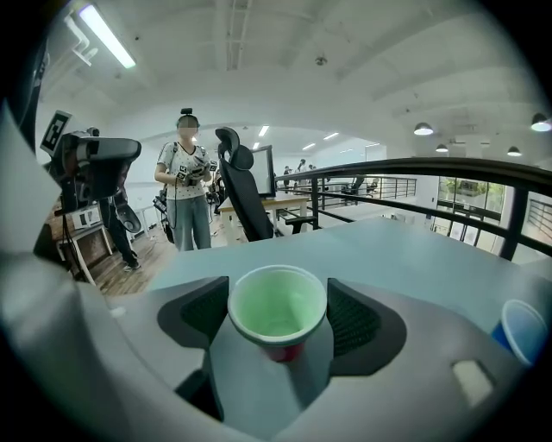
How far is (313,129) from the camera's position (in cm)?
272.4

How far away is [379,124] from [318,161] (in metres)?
2.65

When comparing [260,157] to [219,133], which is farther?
[260,157]

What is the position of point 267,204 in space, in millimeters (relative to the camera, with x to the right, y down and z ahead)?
(-72, -105, 1090)

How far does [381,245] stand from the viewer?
0.29 meters

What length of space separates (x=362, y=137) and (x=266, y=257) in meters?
4.60

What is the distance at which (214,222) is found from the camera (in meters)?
3.49

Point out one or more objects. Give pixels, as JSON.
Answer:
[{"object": "green cup", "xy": [279, 306]}, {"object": "blue cup", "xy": [521, 332]}, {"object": "table", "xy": [415, 251]}]

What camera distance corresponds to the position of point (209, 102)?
192.6 cm

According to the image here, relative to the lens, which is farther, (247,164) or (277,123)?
(277,123)

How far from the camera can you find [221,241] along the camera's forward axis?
7.614 feet

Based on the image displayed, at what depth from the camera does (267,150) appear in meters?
1.07

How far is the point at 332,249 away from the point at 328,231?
11.7cm

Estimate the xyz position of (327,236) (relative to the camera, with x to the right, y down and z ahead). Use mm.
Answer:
(155, 59, 381)

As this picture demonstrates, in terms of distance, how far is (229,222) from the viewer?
1041 mm

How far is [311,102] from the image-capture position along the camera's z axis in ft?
8.05

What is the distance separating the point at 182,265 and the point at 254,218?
27.6cm

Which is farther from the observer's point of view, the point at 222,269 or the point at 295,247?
the point at 295,247
